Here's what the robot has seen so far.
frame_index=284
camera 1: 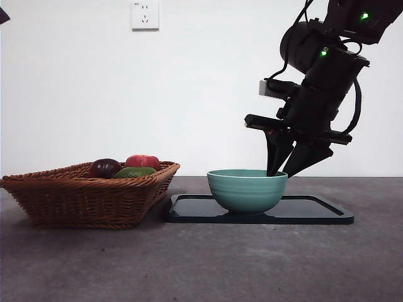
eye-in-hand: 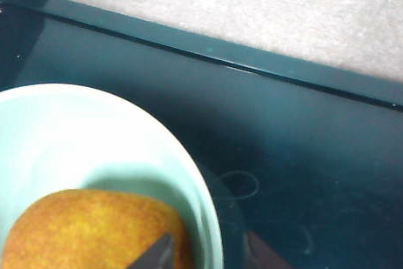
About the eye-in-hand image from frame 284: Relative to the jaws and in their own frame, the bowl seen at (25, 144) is seven centimetres left, two centimetres up and four centimetres forward.
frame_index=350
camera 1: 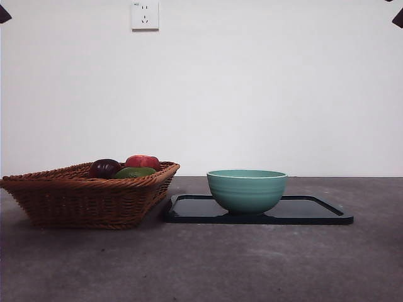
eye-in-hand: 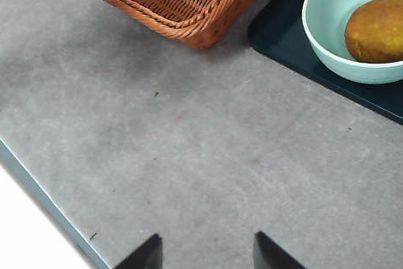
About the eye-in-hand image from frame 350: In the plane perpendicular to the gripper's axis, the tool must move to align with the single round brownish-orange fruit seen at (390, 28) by fourteen centimetres right and five centimetres up.
